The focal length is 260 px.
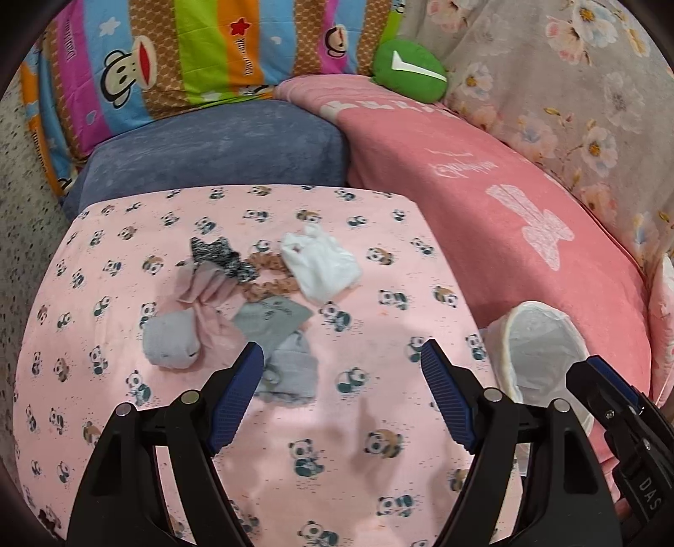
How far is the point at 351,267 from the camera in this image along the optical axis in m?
0.28

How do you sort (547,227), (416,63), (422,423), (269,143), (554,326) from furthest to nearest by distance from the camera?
(416,63) > (269,143) > (547,227) > (554,326) > (422,423)

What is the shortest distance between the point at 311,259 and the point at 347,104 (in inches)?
23.08

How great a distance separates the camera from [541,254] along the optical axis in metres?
0.36

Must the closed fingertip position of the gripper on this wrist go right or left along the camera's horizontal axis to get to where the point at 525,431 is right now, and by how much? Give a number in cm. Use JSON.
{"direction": "right", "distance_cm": 6.0}

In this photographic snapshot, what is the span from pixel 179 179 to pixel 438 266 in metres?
0.51

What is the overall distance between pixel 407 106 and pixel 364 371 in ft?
2.86

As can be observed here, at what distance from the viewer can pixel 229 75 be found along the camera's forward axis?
58.4 centimetres

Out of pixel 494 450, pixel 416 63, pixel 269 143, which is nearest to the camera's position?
pixel 494 450

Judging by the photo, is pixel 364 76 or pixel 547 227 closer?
pixel 547 227

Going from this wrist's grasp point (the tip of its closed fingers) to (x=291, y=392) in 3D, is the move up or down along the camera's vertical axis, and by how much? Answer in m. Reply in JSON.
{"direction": "down", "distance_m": 0.056}

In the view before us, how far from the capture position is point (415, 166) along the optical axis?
1.575ft

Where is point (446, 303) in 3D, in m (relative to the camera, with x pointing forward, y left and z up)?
(0.310, -0.131, -0.035)

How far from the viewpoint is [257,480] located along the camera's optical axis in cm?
15.9

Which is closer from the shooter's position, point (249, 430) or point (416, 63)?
point (249, 430)

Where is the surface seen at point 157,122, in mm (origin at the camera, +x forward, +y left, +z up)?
(548, 583, 483)

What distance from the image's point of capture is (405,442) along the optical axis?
201 mm

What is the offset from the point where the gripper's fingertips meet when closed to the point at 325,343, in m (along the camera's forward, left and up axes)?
(0.122, 0.017, -0.033)

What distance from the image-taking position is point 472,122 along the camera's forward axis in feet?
2.92

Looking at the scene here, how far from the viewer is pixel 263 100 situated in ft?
2.42

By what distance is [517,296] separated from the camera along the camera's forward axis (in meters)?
0.38

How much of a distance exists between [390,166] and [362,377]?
1.508 feet

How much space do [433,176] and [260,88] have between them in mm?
726

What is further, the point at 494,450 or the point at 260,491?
the point at 260,491

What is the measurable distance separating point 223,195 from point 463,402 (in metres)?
0.41

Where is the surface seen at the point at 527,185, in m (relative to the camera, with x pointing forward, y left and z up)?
(0.553, -0.510, 0.250)

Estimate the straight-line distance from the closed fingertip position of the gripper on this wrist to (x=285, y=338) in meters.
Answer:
0.09
